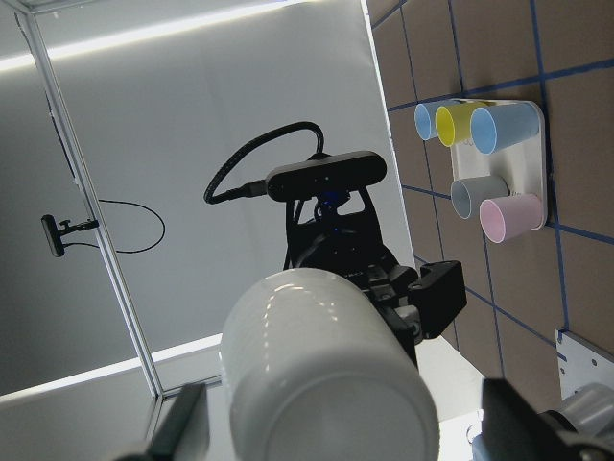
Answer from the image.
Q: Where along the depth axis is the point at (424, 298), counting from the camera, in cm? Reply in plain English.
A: The point at (424, 298) lies at roughly 23.3 centimetres from the camera.
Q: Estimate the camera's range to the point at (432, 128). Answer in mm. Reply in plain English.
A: The camera is separated from the point at (432, 128) by 906 millimetres.
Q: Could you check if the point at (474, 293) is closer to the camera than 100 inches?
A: yes
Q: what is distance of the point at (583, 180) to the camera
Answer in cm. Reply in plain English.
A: The range from the camera to the point at (583, 180) is 64.7 centimetres.
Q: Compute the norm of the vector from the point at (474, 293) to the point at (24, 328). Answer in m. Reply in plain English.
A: In the real scene, the point at (474, 293) and the point at (24, 328) are separated by 1.689 metres, point to point.
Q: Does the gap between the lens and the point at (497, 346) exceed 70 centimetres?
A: yes
